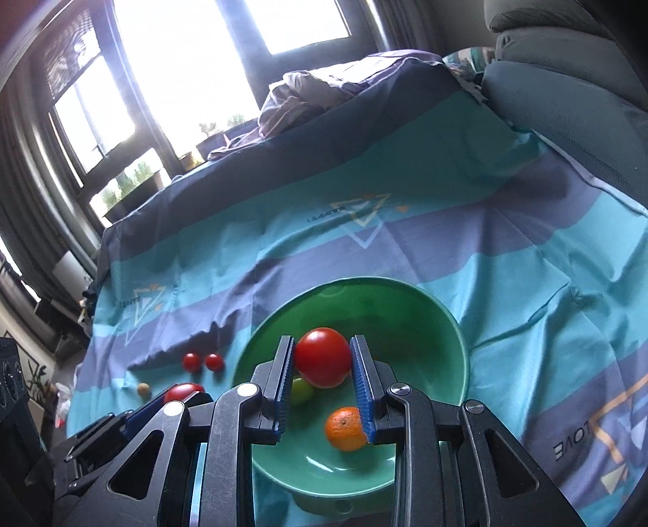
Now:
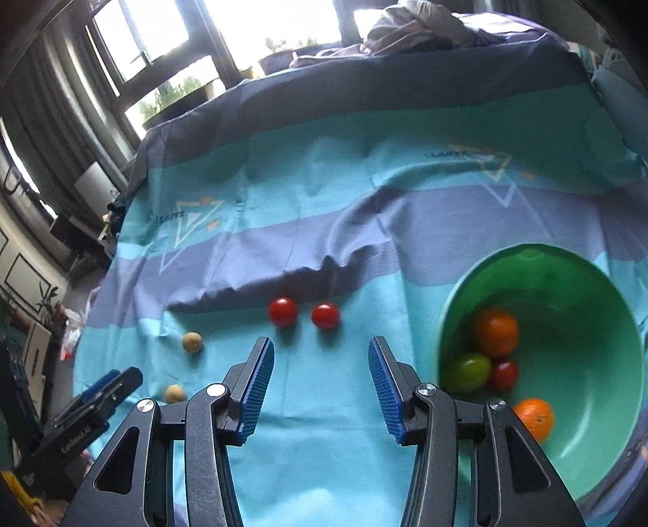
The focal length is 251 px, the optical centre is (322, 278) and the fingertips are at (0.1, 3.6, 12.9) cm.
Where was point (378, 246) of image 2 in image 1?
[242, 309]
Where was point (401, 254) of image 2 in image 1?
[260, 312]
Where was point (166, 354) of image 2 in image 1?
[128, 399]
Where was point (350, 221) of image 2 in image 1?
[234, 293]
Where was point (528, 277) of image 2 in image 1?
[345, 308]
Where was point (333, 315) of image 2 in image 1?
[218, 361]
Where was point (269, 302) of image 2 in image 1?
[183, 357]
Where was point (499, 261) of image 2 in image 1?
[304, 303]
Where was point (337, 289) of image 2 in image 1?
[221, 343]
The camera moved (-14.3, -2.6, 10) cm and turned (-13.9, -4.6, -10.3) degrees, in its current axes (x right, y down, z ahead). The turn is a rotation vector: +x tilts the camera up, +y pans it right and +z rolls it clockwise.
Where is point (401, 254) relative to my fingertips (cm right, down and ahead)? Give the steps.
Same point in image 1: (260, 312)
Lens distortion: small
With the camera's turn undone = (260, 312) rotated by (13.9, 4.6, 10.3) degrees = (281, 241)
Shift in x = 281 - 401 = -120 px
Pixels from centre = 281 - 322 = -41 px
Depth = (focal length * move right - pixels from centre * move ahead) / shift = (251 * (-14.3) - (-41) * 10) / (-120) = (-3589.3 - (-410)) / (-120) = -3179.3 / (-120) = 26.5 cm
Right of the camera ~ 8.7 cm
Down from the camera ~ -2.6 cm
Offset = (right, down, depth) - fingertips = (8.7, -2.6, 26.5) - (0.1, 3.6, 12.9) = (8.6, -6.2, 13.6) cm
Would closing now pinch that exact spot? no
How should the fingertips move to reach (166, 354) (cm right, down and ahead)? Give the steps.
Same point in image 1: (128, 399)
Lens distortion: too large to triangulate
Estimated depth ~ 26.2 cm
Right of the camera ~ -19.8 cm
Down from the camera ~ 9.6 cm
Offset = (right, down, depth) - fingertips = (-19.8, 9.6, 26.2) - (0.1, 3.6, 12.9) = (-19.9, 6.0, 13.3) cm
Would closing now pinch that exact spot? no
